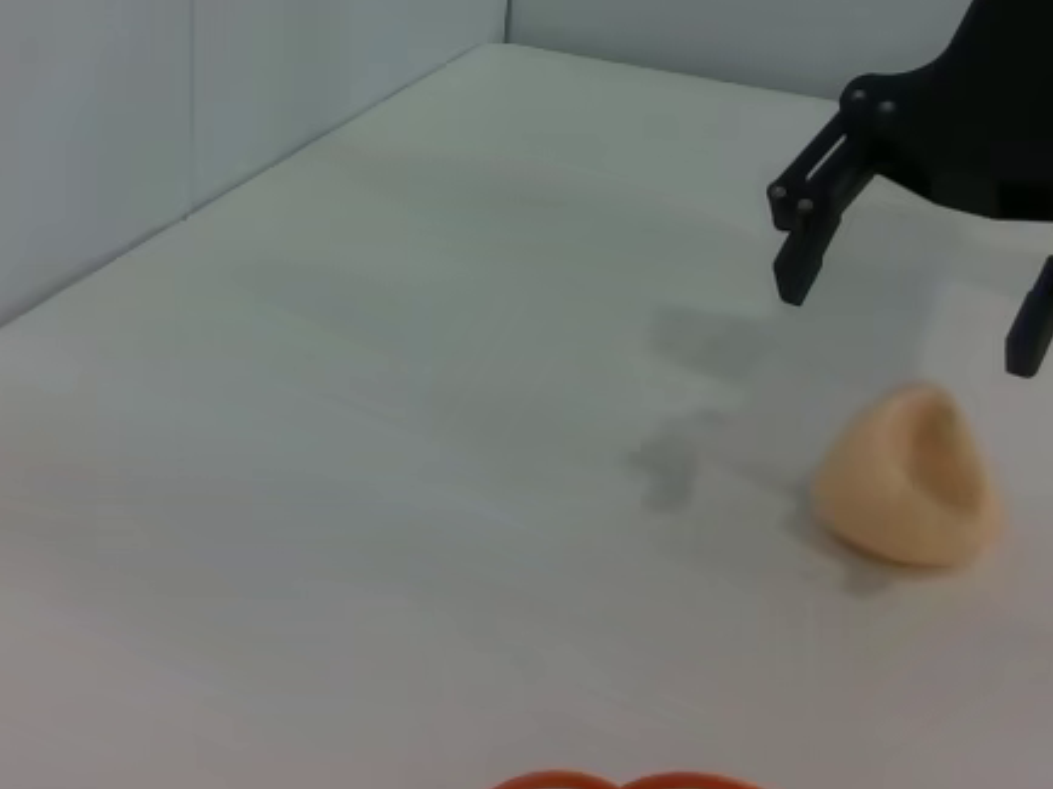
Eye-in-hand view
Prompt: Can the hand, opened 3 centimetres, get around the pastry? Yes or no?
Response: no

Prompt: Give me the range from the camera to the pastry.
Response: ~46.8 centimetres

